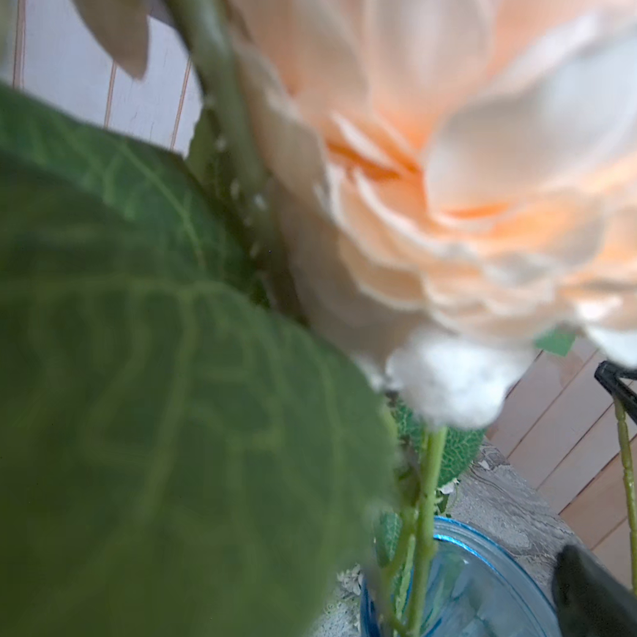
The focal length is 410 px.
> The stem @ x=618, y=407 is to the right of the end effector, true?
A) No
B) Yes
B)
> How far must the jaws travel forward to reach the level of the stem @ x=618, y=407?
A) 426 millimeters
B) 224 millimeters
B)
